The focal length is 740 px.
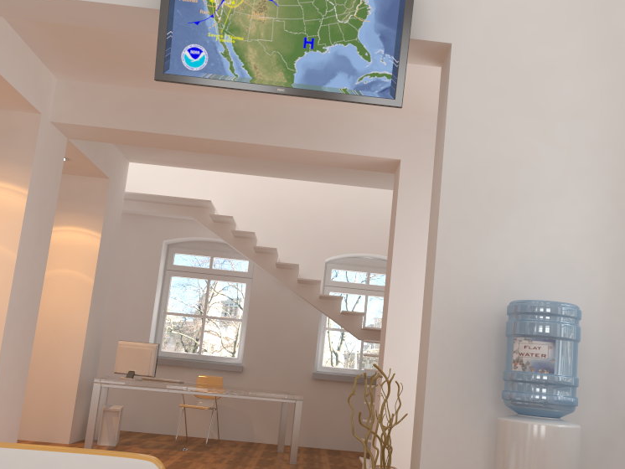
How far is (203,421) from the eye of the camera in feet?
33.3

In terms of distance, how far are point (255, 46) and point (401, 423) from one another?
11.7 ft

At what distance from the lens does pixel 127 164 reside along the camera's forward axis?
9.46 metres

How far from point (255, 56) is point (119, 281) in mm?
6932

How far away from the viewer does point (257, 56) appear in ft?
13.7

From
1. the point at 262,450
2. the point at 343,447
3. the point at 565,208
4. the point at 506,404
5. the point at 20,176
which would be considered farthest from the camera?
the point at 343,447

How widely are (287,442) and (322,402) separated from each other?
706 mm

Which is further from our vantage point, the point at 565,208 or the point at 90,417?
the point at 90,417

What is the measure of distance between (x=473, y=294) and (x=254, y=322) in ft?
21.7

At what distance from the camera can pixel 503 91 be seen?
426cm

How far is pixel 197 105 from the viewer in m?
6.80

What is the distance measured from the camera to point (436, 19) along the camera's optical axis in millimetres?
4336

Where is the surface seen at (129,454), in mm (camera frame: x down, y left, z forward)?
(848, 703, 2900)

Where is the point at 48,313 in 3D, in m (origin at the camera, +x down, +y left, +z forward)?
(0.89, 2.95, 8.48)

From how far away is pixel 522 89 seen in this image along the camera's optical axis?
4265 millimetres

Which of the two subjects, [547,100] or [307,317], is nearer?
[547,100]

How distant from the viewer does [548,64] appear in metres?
4.29

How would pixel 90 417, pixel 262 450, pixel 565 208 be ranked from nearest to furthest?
pixel 565 208 < pixel 90 417 < pixel 262 450

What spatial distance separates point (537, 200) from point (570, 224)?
0.75 feet

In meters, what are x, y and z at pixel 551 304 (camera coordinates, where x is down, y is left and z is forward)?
(0.35, -1.18, 3.61)

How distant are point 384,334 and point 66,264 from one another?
4.03 metres

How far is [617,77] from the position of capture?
168 inches
